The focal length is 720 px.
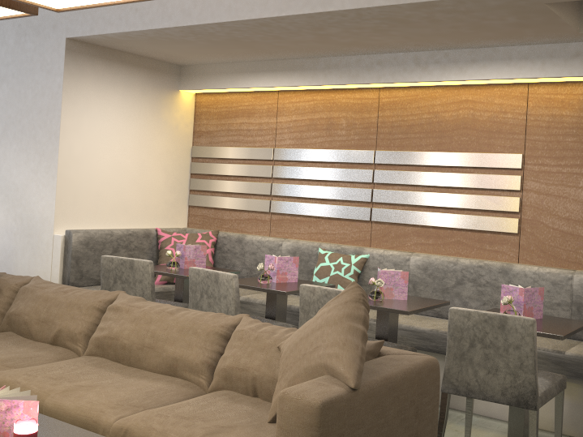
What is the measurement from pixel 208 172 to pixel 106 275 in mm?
1748

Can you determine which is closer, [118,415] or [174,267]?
[118,415]

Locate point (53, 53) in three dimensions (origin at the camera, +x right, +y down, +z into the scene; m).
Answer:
(-1.66, -1.16, 5.11)

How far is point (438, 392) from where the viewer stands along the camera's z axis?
275 centimetres

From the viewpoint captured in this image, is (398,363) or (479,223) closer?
(398,363)

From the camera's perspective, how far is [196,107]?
606 centimetres

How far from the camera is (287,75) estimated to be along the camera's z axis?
5.26 m

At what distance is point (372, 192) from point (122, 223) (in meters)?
1.94

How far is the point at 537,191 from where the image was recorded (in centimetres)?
435

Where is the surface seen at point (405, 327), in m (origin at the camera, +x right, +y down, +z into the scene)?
(0.68, 0.65, 4.26)

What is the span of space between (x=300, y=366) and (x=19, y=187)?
11.5ft

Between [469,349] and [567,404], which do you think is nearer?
[469,349]

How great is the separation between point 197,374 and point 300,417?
3.24ft

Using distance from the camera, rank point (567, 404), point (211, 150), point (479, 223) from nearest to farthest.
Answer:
point (567, 404) → point (479, 223) → point (211, 150)

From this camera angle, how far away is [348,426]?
2.22 meters

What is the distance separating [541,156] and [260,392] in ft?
8.13

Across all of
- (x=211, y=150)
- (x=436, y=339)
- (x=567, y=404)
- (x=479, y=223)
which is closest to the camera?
(x=567, y=404)

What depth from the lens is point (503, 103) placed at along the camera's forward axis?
448cm

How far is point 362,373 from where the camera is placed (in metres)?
2.33

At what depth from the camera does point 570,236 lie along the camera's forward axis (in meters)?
4.24

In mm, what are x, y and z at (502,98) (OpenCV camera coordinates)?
(1349, -767, 4481)

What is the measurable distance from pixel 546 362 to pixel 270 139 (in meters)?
2.75

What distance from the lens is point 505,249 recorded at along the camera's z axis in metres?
4.48
